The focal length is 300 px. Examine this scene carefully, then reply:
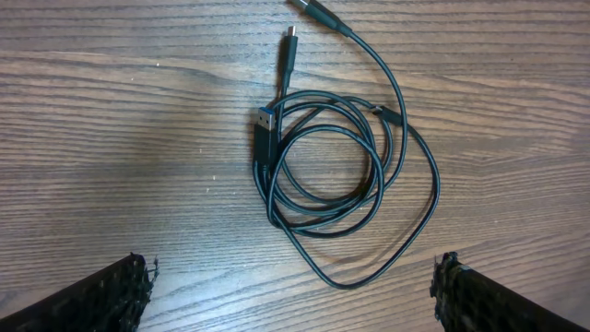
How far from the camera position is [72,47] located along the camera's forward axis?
0.615 feet

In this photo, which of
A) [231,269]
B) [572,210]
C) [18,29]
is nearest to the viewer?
[18,29]

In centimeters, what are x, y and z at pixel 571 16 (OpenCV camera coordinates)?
(25.4, -13.9, 27.5)

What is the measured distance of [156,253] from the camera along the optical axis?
0.230m

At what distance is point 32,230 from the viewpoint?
8.08 inches

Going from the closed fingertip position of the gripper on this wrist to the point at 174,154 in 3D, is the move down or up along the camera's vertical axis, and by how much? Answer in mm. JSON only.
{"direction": "up", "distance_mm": 42}

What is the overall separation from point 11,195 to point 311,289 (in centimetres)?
23.6

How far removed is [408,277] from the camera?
0.298 meters

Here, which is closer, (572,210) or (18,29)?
(18,29)

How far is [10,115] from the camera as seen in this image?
0.187 m

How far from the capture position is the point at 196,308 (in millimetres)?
249

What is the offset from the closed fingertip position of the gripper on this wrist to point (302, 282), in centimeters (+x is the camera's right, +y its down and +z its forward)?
(0.7, 7.1, 17.3)

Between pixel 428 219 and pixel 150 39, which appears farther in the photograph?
pixel 428 219

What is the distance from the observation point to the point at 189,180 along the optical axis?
0.224 meters

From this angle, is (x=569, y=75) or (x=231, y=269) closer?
(x=231, y=269)

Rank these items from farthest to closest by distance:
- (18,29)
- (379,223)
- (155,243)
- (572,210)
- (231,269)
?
(572,210) > (379,223) > (231,269) > (155,243) > (18,29)

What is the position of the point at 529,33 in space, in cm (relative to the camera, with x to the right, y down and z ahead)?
(21.1, -12.1, 26.9)

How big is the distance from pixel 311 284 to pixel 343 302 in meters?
0.042

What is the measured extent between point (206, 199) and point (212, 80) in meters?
0.089

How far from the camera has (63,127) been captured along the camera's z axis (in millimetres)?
196

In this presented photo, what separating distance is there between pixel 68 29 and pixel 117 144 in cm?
7.5

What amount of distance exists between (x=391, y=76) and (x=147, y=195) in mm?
203

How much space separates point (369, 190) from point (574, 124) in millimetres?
242

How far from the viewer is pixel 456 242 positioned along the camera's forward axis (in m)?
0.303

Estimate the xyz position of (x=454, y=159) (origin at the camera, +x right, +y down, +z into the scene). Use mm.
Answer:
(148, -7, 279)

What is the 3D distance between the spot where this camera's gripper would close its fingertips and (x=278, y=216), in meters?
0.142

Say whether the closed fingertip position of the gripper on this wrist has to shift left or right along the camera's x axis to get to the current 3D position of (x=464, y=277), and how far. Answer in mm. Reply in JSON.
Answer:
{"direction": "right", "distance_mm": 48}
